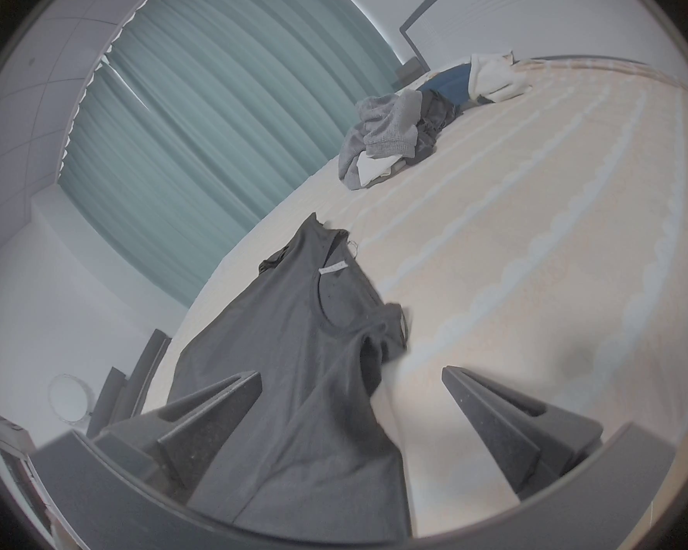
[request] How far from the camera would you say pixel (465, 412) is? (Unit: millimetres)
[reply] 69 millimeters.
[request] Looking at this photo, what's the depth of pixel (442, 425)? (Unit: millimetres)
[reply] 86 millimeters.
[request] In this picture, how far from the camera is pixel (488, 110)? (Unit: millimetres)
[reply] 280 millimeters.
[request] Pixel (388, 439) is less than 43 millimeters from camera, true?
[reply] Nope.
[request] Are the camera and pixel (201, 144) separated by more than 800 millimeters?
[reply] Yep.
[request] Pixel (396, 112) or pixel (452, 231), which one's closer?
[reply] Pixel (452, 231).
[request] Distance between pixel (452, 231) and pixel (396, 112) please
(Unit: millimetres)
[reply] 273 millimeters.
